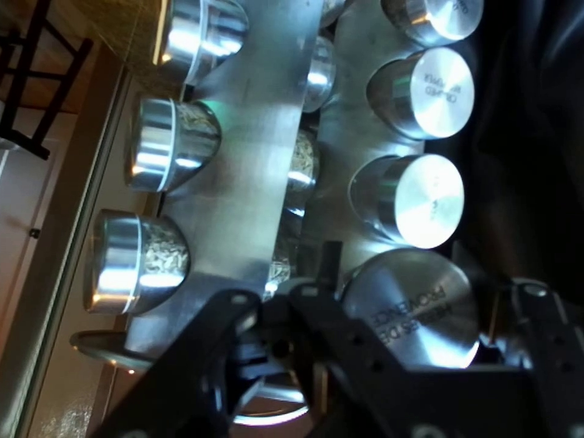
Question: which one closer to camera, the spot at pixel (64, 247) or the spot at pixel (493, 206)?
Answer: The spot at pixel (493, 206).

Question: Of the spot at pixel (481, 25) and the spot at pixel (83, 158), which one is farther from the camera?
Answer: The spot at pixel (83, 158).

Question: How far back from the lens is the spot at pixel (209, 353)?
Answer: 98 mm.

